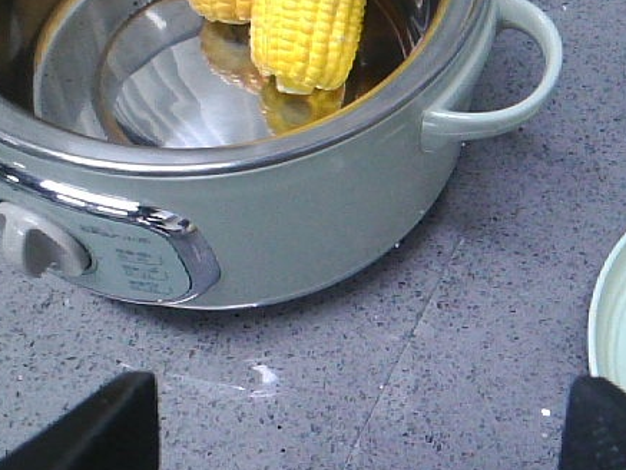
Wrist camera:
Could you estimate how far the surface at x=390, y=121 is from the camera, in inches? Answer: 9.9 in
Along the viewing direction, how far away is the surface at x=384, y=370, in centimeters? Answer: 34.3 cm
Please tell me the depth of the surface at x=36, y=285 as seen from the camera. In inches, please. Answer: 14.5 in
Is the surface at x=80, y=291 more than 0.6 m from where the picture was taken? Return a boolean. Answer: False
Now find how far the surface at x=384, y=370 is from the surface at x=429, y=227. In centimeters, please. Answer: 8.4 cm
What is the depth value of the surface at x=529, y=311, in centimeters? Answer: 35.5 cm
